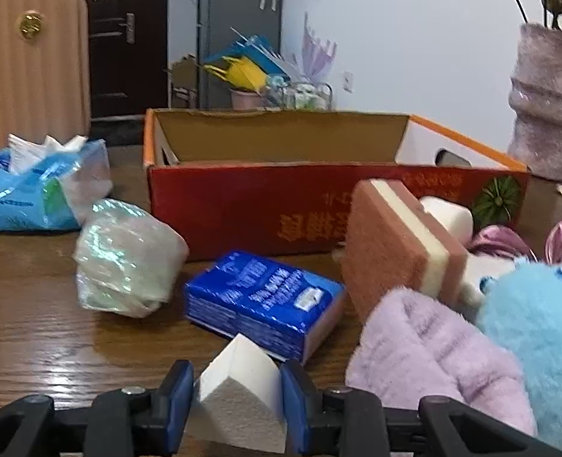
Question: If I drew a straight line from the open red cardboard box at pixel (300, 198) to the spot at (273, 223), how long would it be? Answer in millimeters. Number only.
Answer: 27

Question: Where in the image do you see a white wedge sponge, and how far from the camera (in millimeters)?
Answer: (238, 401), 127 millimetres

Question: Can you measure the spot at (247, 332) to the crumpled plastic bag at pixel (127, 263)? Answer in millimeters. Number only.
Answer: 74

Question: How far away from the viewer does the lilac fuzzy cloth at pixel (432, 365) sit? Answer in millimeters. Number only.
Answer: 152

